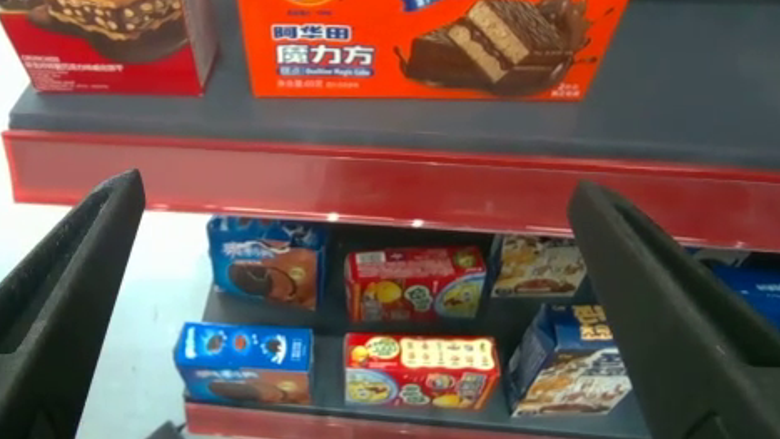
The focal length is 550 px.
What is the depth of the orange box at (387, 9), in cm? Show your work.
Physical size ≈ 15.6 cm
Edge pixels: (241, 9), (623, 9)
Apparent size = 623 - 241 = 382 px
Depth = focal length · physical size / apparent size = 550 · 15.6 / 382 = 22.5 cm
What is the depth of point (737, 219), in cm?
23.6
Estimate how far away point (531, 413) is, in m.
0.52
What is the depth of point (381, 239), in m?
0.57
